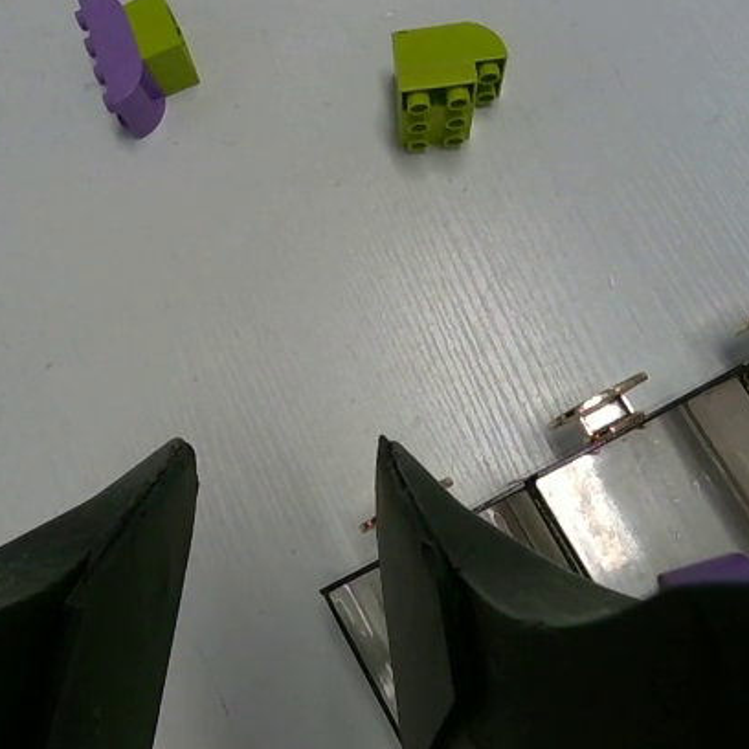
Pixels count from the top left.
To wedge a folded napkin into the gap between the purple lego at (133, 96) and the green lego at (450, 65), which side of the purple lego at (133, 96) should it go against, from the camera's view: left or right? right
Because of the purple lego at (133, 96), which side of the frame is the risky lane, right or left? left
